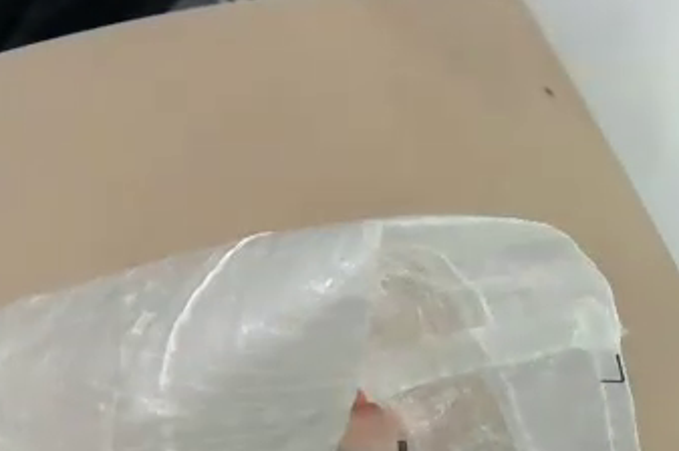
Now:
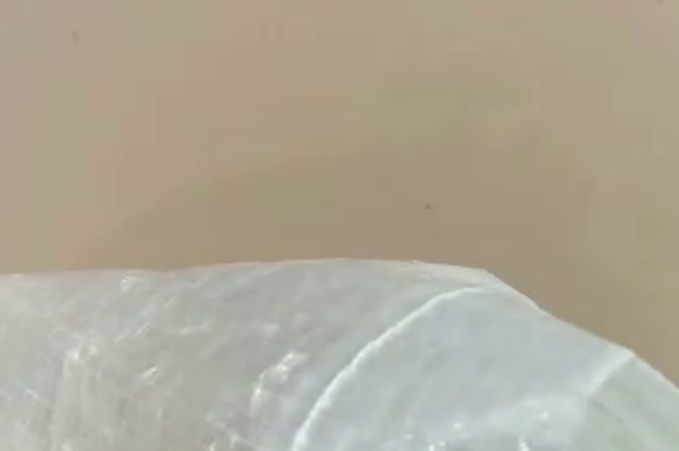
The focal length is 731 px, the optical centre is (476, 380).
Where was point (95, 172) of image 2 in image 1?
[43, 248]
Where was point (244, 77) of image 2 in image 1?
[176, 168]
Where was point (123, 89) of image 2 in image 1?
[69, 174]
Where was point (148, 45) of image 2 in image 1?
[91, 135]
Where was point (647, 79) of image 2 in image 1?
[543, 173]
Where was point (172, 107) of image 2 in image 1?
[111, 193]
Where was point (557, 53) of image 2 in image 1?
[458, 150]
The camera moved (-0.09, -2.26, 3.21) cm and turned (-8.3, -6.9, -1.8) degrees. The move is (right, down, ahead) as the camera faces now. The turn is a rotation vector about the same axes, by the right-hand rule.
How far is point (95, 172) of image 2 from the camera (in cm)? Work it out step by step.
Match in image 1: (43, 248)
Lens distortion: too large to triangulate
Estimated depth ~ 27.8 cm
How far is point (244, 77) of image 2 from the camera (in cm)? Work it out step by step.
Match in image 1: (176, 168)
Lens distortion: too large to triangulate
Estimated depth ~ 33.2 cm
